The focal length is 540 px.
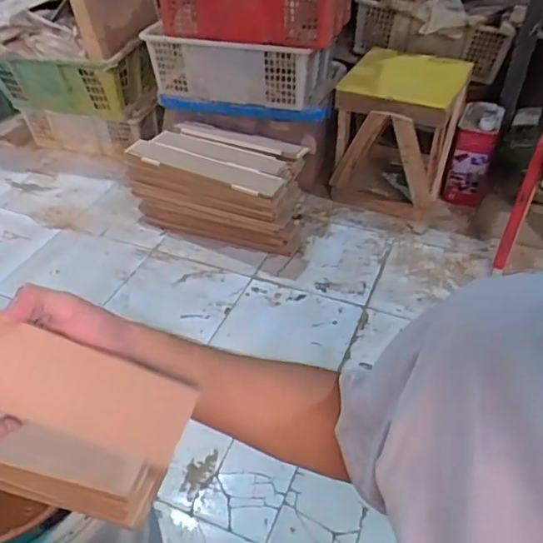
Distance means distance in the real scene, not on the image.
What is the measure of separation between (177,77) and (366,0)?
583mm

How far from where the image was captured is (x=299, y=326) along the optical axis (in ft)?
4.158

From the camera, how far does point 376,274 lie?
141.5cm

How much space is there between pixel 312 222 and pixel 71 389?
1.213 meters

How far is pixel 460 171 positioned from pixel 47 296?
1380 mm

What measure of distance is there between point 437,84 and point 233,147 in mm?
574

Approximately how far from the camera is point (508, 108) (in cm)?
160.0

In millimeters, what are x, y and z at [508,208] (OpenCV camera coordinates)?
(665, -176, 1518)

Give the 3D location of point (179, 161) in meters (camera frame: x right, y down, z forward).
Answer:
(-0.237, -0.282, 1.391)

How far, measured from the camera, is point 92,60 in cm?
153.1

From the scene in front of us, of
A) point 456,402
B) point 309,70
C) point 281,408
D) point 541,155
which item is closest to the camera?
point 456,402

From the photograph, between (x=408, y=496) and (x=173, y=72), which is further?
(x=173, y=72)

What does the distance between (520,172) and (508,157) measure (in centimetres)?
5.6

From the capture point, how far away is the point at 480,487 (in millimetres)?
243

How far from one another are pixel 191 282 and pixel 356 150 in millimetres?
590

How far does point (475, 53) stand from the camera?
1.517 meters

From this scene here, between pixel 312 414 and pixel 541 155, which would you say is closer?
pixel 312 414

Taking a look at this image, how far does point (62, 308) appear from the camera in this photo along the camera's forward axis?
0.410 metres

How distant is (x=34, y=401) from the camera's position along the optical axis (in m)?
0.409

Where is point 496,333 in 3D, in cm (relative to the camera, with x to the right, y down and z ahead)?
(10.8, 3.0, 25.8)

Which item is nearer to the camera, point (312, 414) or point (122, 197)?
point (312, 414)

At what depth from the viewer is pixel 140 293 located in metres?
1.348

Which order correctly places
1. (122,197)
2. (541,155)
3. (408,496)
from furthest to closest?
(122,197)
(541,155)
(408,496)
